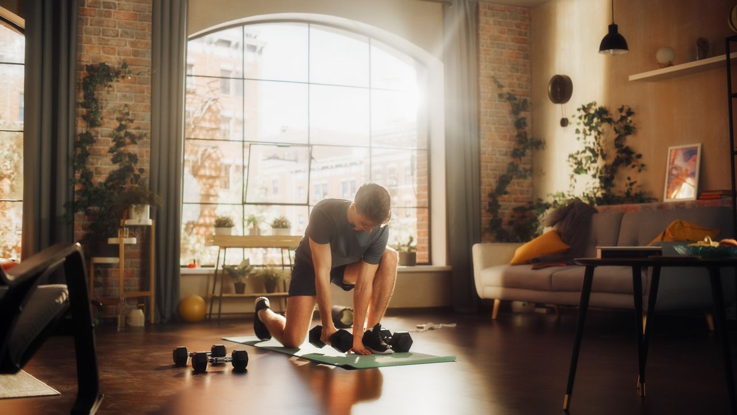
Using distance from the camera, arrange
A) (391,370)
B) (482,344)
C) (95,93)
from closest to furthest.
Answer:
1. (391,370)
2. (482,344)
3. (95,93)

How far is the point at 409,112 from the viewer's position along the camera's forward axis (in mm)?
8188

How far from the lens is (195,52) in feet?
24.5

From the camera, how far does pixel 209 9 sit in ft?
22.8

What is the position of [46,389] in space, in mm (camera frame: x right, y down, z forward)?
(-1314, 744, 2936)

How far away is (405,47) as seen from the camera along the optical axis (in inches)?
311

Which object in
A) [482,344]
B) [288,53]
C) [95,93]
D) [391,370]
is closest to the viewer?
[391,370]

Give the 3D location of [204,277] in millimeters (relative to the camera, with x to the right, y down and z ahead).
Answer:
(-1539, 657, 6754)

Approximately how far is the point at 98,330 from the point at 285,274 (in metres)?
1.79

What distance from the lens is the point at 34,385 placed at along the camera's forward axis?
305cm

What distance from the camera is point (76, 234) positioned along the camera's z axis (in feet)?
20.6

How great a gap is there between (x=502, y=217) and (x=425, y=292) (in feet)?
3.90

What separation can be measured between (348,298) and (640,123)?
3.24m

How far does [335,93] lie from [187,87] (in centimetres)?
157

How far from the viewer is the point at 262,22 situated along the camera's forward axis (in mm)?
7434

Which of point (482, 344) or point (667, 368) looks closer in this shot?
point (667, 368)

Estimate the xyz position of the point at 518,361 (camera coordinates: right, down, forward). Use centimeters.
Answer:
(79, 81, 378)

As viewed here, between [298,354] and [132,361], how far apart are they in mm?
889

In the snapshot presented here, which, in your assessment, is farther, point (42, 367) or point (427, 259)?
point (427, 259)

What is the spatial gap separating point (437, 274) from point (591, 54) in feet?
8.95

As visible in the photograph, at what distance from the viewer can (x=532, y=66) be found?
26.5 ft

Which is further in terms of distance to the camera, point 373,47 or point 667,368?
point 373,47

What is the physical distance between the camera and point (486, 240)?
770 cm
